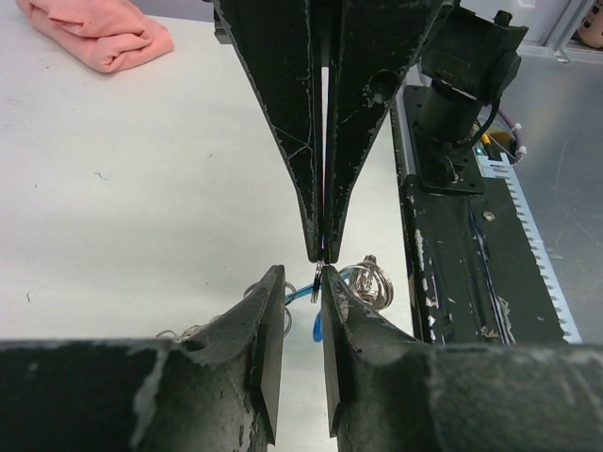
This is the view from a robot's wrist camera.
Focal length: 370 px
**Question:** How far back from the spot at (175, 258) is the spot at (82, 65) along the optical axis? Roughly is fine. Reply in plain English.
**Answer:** Along the optical axis, the spot at (82, 65) is offset behind the spot at (175, 258) by 169 millimetres.

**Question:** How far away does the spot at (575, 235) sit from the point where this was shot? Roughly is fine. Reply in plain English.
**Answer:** The spot at (575, 235) lies at roughly 371 millimetres from the camera.

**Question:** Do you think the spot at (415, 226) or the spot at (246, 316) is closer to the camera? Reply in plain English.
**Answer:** Measured from the camera, the closer of the spot at (415, 226) and the spot at (246, 316) is the spot at (246, 316).

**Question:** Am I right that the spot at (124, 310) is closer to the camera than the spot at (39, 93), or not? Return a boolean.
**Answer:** true

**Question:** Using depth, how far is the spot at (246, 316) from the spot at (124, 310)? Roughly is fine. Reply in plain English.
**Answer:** Measured in 3D, the distance from the spot at (246, 316) to the spot at (124, 310) is 236 millimetres.

